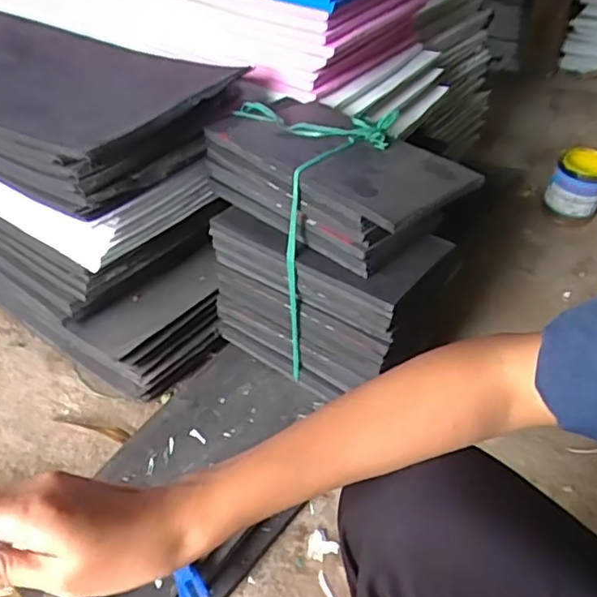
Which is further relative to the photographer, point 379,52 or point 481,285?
point 481,285

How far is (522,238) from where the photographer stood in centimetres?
120.3

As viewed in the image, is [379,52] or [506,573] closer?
[506,573]

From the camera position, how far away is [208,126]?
2.602 ft

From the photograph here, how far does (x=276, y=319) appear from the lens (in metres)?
0.83

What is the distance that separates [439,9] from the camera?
113.5 cm

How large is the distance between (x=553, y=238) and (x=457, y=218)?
327 millimetres

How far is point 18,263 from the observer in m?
0.91

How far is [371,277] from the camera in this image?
0.70m

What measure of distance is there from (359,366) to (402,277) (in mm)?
139

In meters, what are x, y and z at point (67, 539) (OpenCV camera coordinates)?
(-0.106, 0.111, 0.273)

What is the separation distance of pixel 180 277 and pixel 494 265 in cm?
58.1

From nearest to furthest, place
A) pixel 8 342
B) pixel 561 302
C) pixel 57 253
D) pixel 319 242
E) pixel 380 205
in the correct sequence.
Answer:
pixel 380 205, pixel 319 242, pixel 57 253, pixel 8 342, pixel 561 302

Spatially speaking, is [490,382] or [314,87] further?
[314,87]

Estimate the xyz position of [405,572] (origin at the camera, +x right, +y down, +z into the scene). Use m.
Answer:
(0.060, 0.155, 0.336)

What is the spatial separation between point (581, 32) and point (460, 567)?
2.31 meters

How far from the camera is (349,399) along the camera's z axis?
0.34 meters

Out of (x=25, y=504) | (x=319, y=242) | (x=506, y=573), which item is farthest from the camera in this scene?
(x=319, y=242)

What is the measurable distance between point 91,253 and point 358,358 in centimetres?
38.4

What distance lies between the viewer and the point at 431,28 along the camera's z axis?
3.667ft

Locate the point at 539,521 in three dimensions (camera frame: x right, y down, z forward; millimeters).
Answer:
(148, 137, 363)

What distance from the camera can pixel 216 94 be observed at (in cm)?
80.1

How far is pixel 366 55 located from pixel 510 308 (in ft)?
1.79
